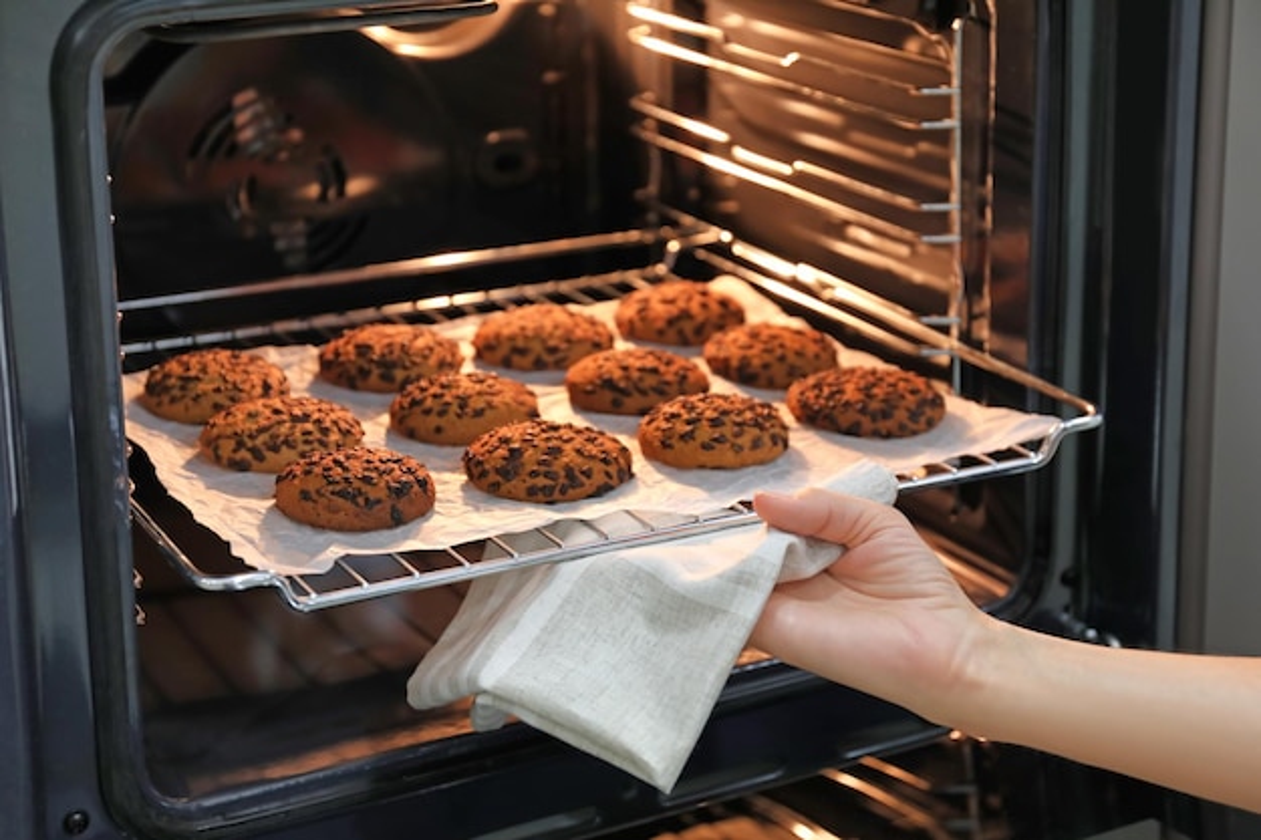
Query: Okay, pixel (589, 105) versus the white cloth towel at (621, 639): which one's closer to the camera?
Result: The white cloth towel at (621, 639)
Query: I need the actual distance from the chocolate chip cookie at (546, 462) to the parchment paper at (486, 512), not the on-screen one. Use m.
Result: Roughly 0.04 m
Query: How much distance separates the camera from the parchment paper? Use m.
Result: Roughly 1.43 m
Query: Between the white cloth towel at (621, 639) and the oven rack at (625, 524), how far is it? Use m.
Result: Roughly 0.13 m
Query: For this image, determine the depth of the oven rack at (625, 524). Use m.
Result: Roughly 1.39 m
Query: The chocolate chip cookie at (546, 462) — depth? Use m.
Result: Roughly 1.44 m
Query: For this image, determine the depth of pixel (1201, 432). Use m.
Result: Roughly 1.39 m
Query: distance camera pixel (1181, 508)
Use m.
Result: Roughly 1.40 m
